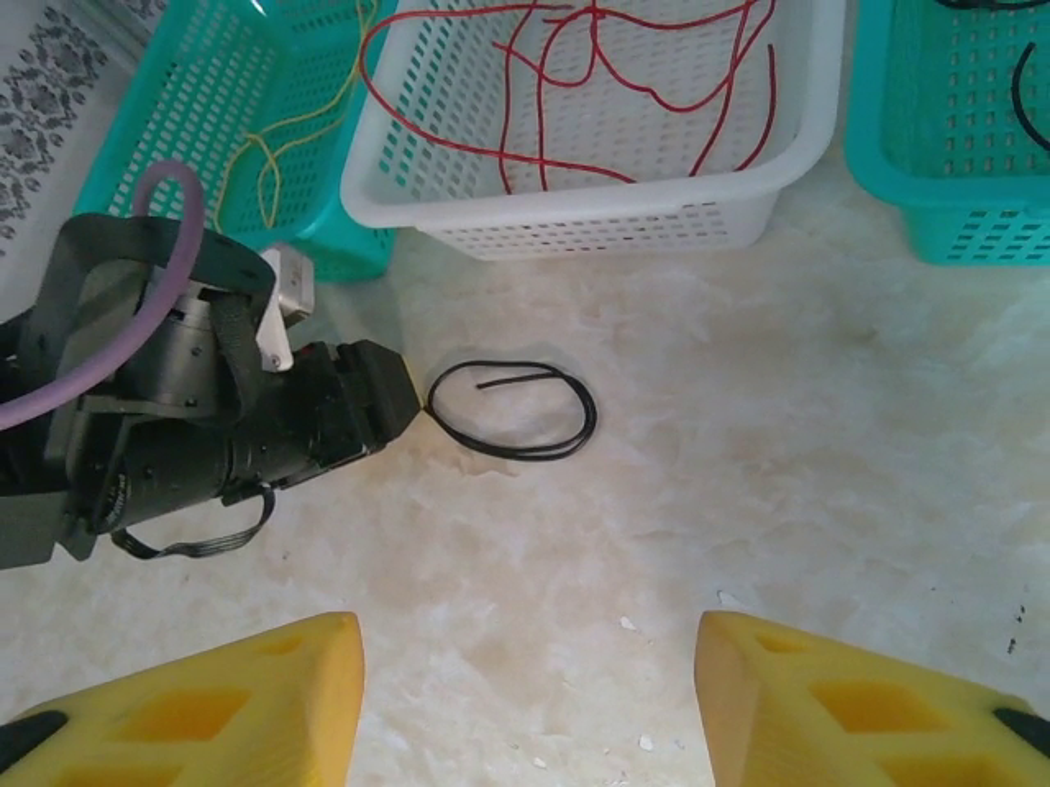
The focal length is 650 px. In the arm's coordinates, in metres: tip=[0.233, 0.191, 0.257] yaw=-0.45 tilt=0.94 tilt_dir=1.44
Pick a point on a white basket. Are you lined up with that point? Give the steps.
White basket: at (438, 69)
Spot straight below the gripper: (734, 676)
Gap right in the image ~ -0.134 m
Gap up in the image ~ 0.378 m
Image right, in the arm's axes = (cos(yaw), sin(yaw)) = (cos(-0.45), sin(-0.45)) = (0.900, -0.435)
Image up, in the arm's axes = (-sin(yaw), cos(yaw)) = (0.435, 0.900)
Move = gap right * image right + gap up * image up = -0.134 * (0.900, -0.435) + 0.378 * (0.435, 0.900) = (0.044, 0.398) m
New position = tip + move = (0.233, 0.191) + (0.044, 0.398) = (0.277, 0.589) m
Distance to move = sqrt(0.044**2 + 0.398**2) = 0.400 m
Lined up (within 0.02 m)? 0.400 >= 0.02, so no
